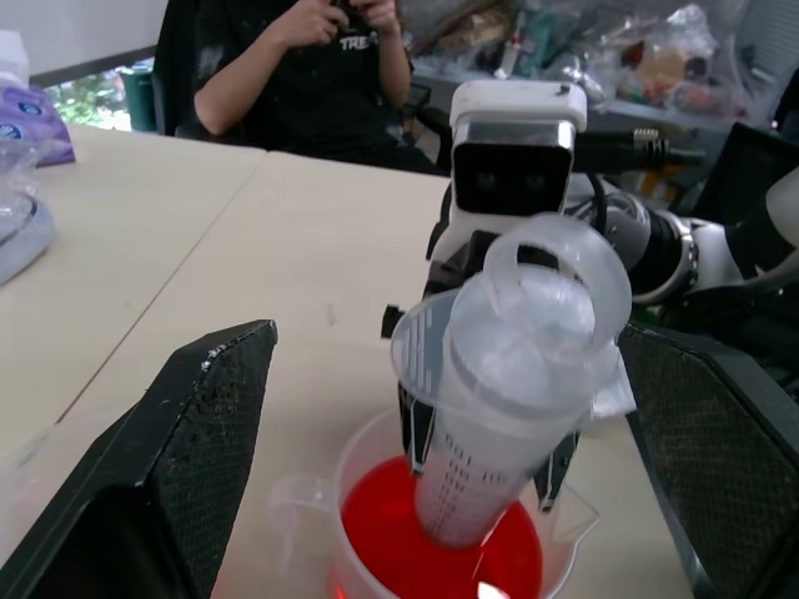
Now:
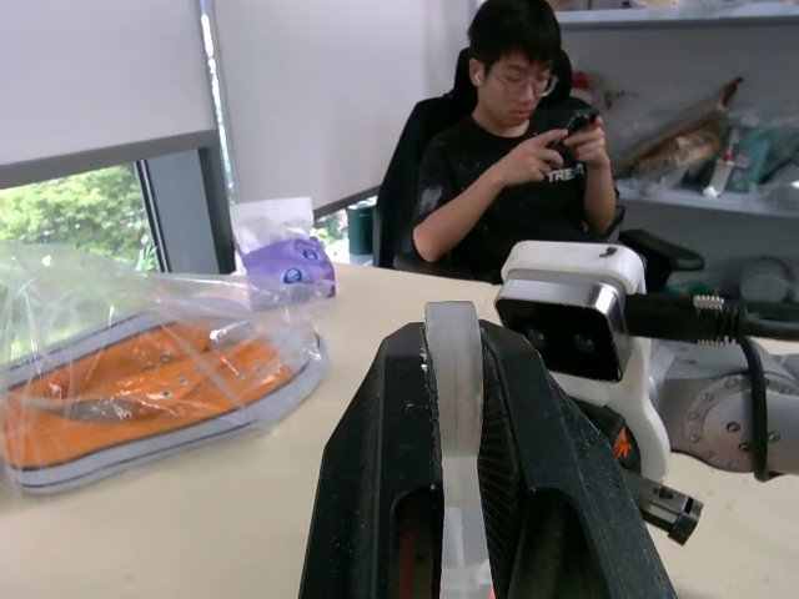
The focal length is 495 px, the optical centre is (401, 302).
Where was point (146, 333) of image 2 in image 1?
out of view
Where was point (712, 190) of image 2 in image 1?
[501, 72]
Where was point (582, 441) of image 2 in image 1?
on the gripper
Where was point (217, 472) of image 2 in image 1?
out of view
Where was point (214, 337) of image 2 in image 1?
out of view
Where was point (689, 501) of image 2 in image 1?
moved
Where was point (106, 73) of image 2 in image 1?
out of view
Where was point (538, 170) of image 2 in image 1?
[324, 31]
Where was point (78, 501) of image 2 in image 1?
out of view
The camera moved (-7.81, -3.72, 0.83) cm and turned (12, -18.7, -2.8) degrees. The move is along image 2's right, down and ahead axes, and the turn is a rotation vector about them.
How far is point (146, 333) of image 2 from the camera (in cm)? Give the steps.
Same point in image 1: out of view, so can't triangulate
Estimated depth ≈ 39.9 cm
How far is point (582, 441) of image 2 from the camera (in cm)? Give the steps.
Same point in image 1: it moves with the camera, so can't triangulate
Estimated depth ≈ 6.7 cm
